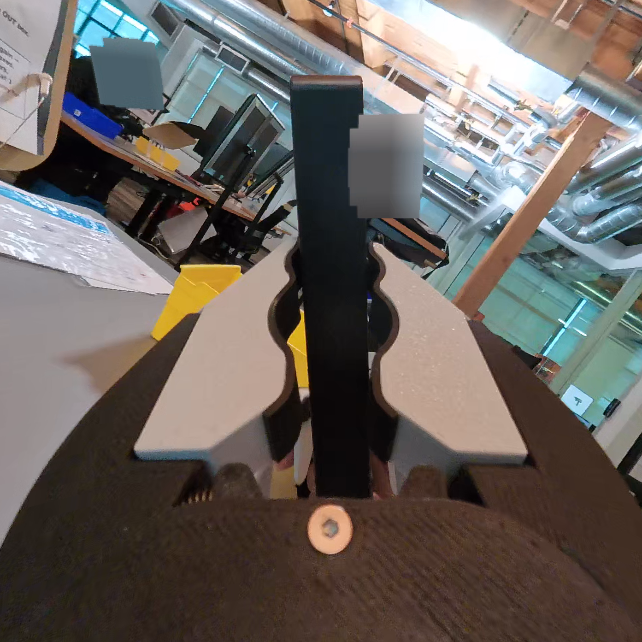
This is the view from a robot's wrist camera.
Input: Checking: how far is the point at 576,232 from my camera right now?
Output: 364.2cm
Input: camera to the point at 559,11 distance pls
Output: 242.5cm
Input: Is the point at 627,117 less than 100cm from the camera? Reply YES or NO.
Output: NO
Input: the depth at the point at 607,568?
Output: 5.3cm
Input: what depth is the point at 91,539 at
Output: 5.8cm
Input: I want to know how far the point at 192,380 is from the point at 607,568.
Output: 7.3cm
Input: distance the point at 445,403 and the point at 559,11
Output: 375.7cm
